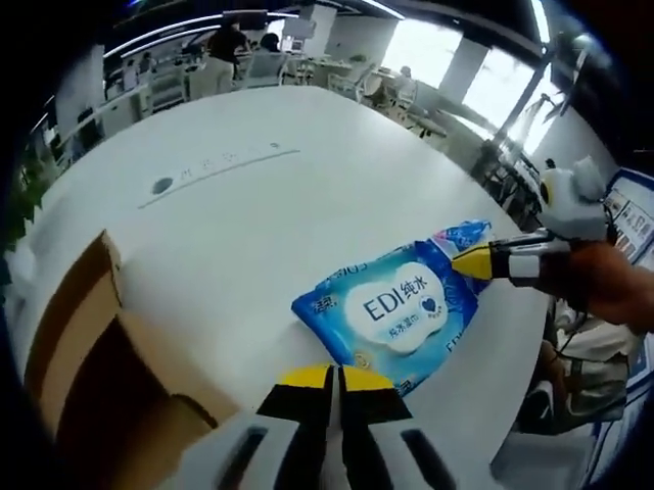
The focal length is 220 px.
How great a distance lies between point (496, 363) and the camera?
0.21 meters

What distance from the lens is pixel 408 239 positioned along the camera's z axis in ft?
0.92

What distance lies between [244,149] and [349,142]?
0.22 m

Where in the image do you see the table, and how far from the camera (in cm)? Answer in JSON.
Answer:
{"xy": [245, 214], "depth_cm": 24.0}

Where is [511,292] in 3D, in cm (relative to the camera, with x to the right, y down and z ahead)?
(30.7, 4.7, 28.4)

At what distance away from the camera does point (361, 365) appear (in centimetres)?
14.3

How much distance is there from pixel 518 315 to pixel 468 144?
180.8cm

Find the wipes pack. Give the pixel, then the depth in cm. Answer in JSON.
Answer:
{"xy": [396, 312], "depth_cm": 17.2}

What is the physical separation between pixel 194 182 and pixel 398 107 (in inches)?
145.69

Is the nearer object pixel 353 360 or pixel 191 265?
pixel 353 360

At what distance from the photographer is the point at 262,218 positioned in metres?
0.24

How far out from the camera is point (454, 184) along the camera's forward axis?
426 mm

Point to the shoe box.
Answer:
(92, 357)

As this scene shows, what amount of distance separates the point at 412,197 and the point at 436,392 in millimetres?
297

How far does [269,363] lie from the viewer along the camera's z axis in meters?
0.16

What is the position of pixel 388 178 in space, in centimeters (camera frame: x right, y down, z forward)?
(9.3, -15.6, 35.4)

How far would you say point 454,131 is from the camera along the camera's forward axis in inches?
57.92

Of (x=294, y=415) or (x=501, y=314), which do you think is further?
(x=501, y=314)

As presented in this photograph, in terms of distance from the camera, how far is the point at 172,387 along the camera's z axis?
12.4 centimetres

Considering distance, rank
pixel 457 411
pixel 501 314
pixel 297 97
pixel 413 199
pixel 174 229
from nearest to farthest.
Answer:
pixel 457 411 → pixel 174 229 → pixel 501 314 → pixel 413 199 → pixel 297 97
